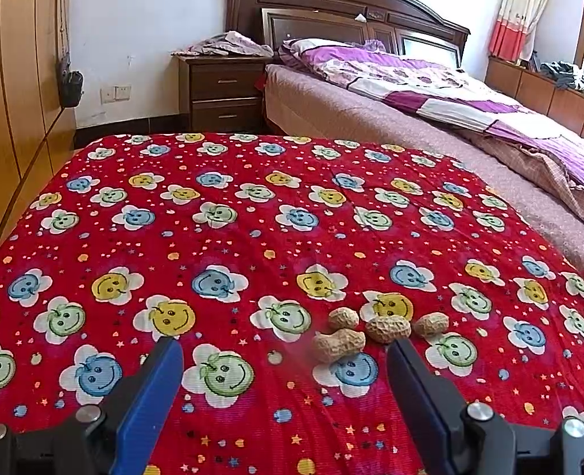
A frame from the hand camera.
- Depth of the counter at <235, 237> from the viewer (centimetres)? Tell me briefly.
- 28.0 centimetres from the camera.
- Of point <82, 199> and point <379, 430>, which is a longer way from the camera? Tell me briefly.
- Point <82, 199>, by depth.
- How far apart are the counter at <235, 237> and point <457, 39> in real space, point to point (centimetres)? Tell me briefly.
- That's roughly 315.6 centimetres.
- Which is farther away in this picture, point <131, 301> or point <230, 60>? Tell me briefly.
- Point <230, 60> is further.
